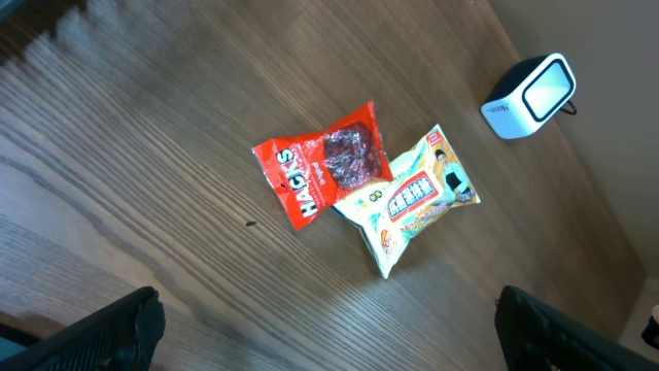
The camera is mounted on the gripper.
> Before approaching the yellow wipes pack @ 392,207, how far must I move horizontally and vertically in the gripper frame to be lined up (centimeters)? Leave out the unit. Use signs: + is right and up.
[8.7, -16.1]
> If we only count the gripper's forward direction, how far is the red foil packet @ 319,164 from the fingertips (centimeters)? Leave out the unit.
30.8
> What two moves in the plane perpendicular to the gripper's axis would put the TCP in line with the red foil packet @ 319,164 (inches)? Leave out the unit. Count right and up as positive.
[-0.5, -3.3]
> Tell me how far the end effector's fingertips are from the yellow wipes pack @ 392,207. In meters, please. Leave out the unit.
0.385
